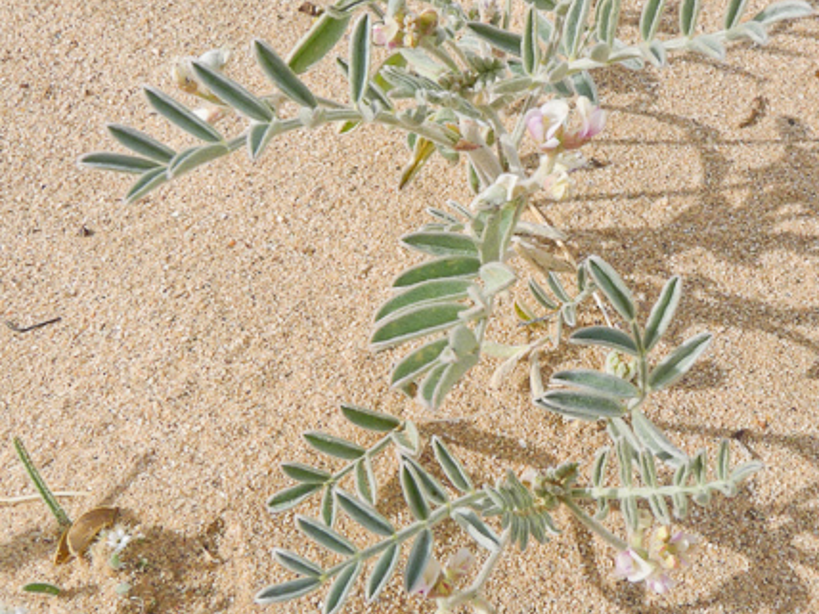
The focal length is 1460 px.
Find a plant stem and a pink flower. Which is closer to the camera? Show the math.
Plant stem: pixel (41, 484), depth ~ 25.6 cm
Pink flower: pixel (563, 125), depth ~ 22.5 cm
Comparison: 22.5 < 25.6
Closer to the camera: pink flower
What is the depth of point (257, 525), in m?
0.263
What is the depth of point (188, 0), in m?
0.347
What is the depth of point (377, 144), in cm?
31.7
